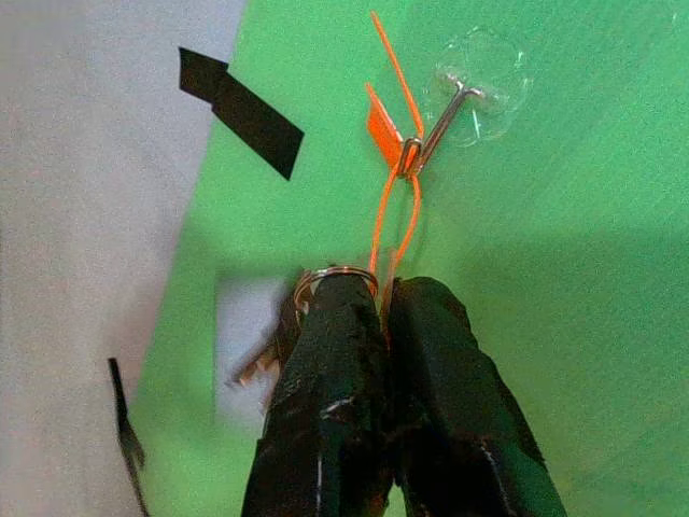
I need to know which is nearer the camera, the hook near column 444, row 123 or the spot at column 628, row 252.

spot at column 628, row 252

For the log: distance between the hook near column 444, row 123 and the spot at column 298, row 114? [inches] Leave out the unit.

2.1

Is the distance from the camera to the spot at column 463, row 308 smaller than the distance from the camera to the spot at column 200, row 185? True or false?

true

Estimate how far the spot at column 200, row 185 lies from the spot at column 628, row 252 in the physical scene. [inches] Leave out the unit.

6.1

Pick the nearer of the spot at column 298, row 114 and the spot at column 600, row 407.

spot at column 600, row 407

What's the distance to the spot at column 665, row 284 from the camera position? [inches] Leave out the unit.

3.3

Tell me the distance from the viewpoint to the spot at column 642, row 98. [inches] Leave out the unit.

3.3

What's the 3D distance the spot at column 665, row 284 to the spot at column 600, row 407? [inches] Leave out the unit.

1.2

